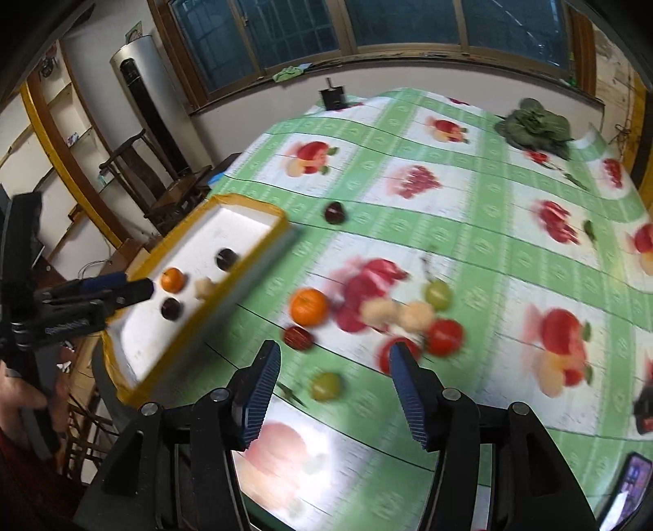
Of the pair the lone plum @ (336, 213) and the green fruit @ (325, 386), the one farther out is the lone plum.
Of the pair the tray @ (245, 266) and the tomato @ (445, 337), the one farther out is the tray.
Of the pair pixel (469, 335) and pixel (280, 168), the one farther out is pixel (280, 168).
Of the pair pixel (141, 184) and the dark red fruit @ (298, 337), the one farther out is pixel (141, 184).
Of the pair pixel (460, 335) and pixel (261, 85), the one farther out is pixel (261, 85).
Of the pair pixel (187, 321) and pixel (146, 191), the one farther out is pixel (146, 191).
